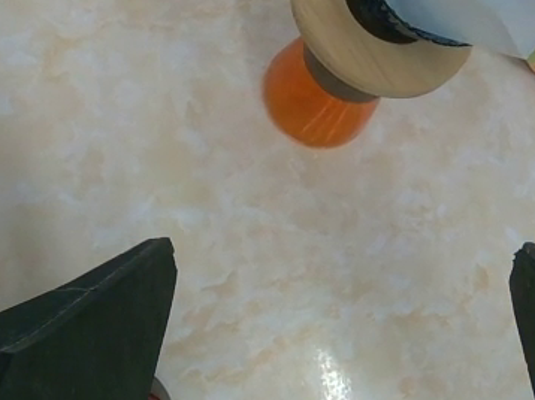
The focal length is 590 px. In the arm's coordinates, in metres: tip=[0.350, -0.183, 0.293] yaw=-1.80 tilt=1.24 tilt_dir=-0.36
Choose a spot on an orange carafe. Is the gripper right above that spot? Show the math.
Orange carafe: at (316, 108)
Going straight down, the gripper lands at: (188, 340)
Error right in the picture: about 0.067 m
Error up in the picture: about 0.157 m
Picture right, in the arm's axes = (cos(yaw), sin(yaw)) = (cos(-1.80), sin(-1.80)) = (-0.227, -0.974)
Picture up, in the arm's axes = (-sin(yaw), cos(yaw)) = (0.974, -0.227)
Move = error right * picture right + error up * picture up = 0.067 * (-0.227, -0.974) + 0.157 * (0.974, -0.227) = (0.138, -0.101) m
Goal = tip + move = (0.350, -0.183) + (0.138, -0.101) = (0.488, -0.284) m
Distance to move = sqrt(0.138^2 + (-0.101)^2) = 0.171 m
Lined up (within 0.02 m)? 0.171 >= 0.02, so no
